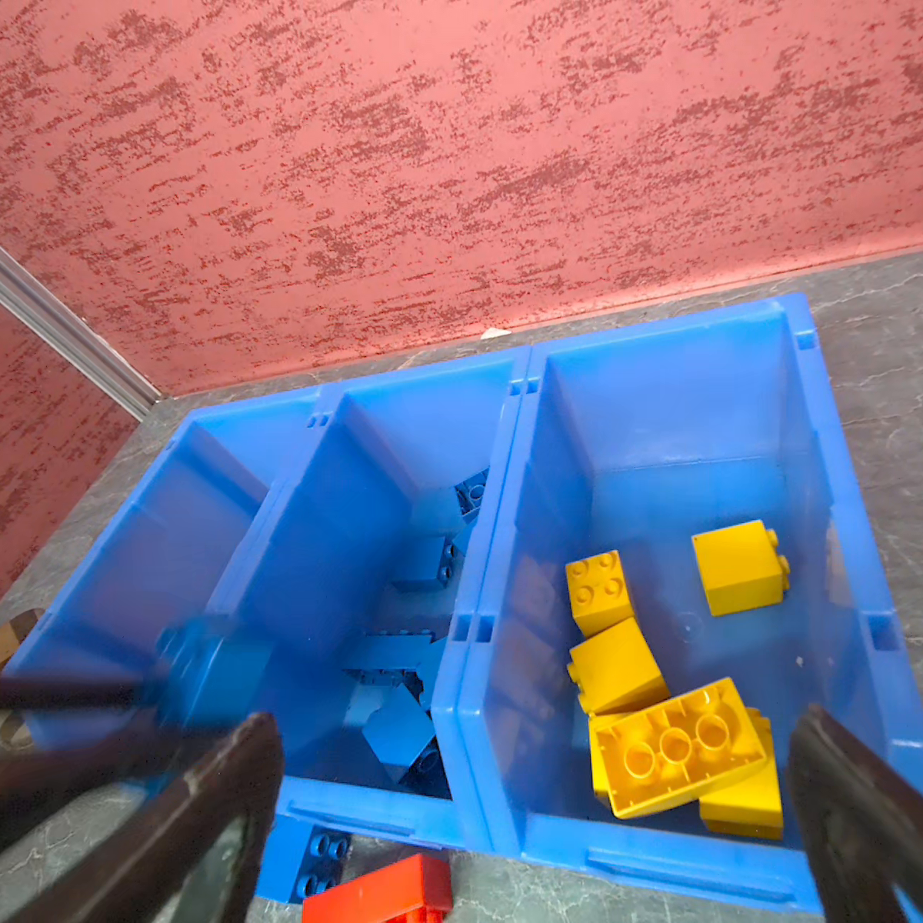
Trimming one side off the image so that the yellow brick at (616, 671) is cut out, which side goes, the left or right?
right
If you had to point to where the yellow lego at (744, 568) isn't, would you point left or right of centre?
left
